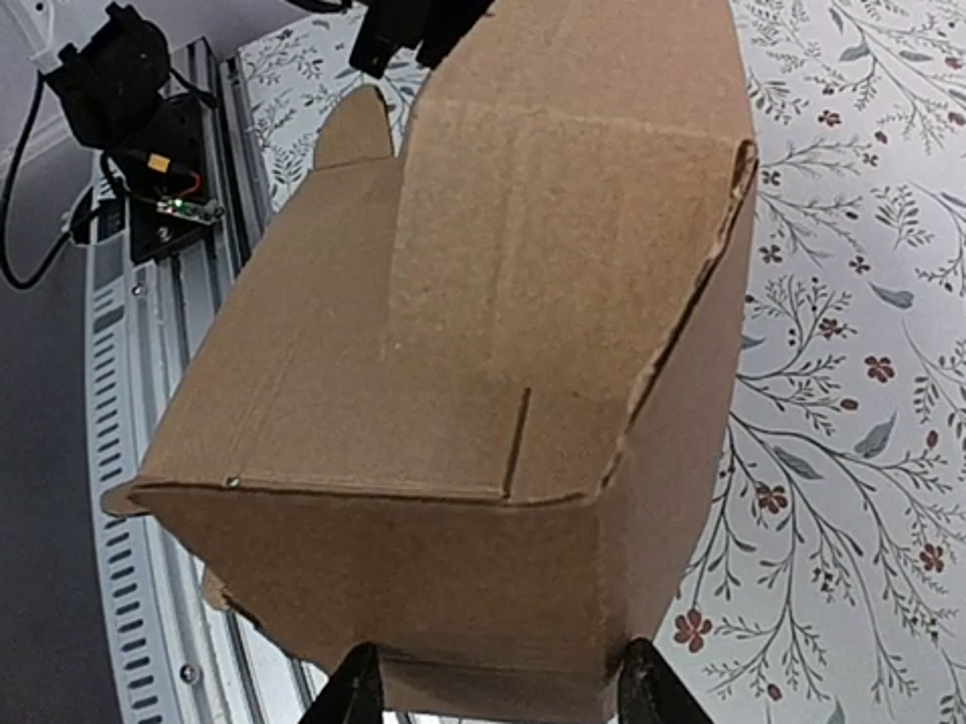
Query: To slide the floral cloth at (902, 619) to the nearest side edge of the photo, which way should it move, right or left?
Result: Right.
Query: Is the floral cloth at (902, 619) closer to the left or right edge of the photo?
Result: Right.
